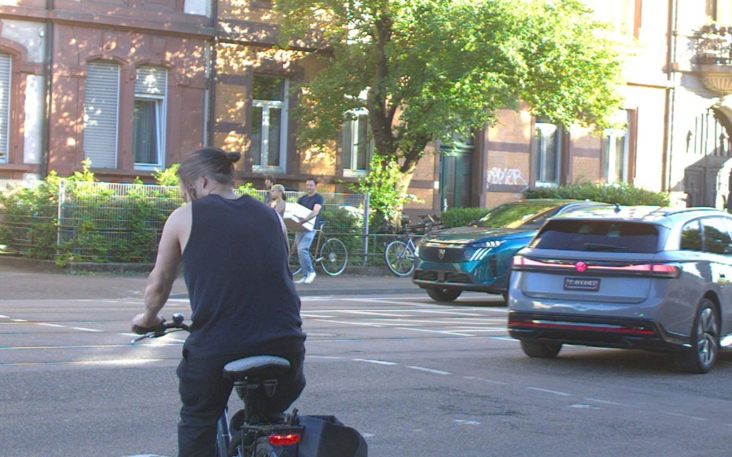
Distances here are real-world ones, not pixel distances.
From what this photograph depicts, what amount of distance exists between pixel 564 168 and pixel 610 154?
1446mm

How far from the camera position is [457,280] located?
3023cm

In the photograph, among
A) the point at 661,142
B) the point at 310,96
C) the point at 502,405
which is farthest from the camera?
the point at 661,142

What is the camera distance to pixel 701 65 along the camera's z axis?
50.4m

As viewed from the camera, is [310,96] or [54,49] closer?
[54,49]

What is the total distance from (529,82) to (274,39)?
566 centimetres

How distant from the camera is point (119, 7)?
38143 mm

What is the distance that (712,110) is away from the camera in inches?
2011

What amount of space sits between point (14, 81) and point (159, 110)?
11.9 feet

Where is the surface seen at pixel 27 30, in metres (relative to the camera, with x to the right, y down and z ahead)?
(-6.22, -3.63, 37.03)

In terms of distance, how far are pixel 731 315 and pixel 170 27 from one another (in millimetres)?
21667

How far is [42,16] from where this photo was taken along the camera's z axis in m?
37.1

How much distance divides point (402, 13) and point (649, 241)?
20.1 m

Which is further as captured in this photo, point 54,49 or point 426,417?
point 54,49

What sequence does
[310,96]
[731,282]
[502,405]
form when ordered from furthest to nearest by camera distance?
[310,96], [731,282], [502,405]

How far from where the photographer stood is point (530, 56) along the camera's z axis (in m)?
35.9

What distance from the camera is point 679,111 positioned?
165 feet

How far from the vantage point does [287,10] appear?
4129cm

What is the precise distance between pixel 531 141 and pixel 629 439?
3279 centimetres

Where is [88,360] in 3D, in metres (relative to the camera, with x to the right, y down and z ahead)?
(-2.38, 1.13, 17.24)

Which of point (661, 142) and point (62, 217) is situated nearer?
point (62, 217)

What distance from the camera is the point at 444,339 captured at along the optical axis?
72.5 feet

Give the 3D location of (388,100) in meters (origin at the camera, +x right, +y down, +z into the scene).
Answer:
(0.42, -2.41, 38.14)
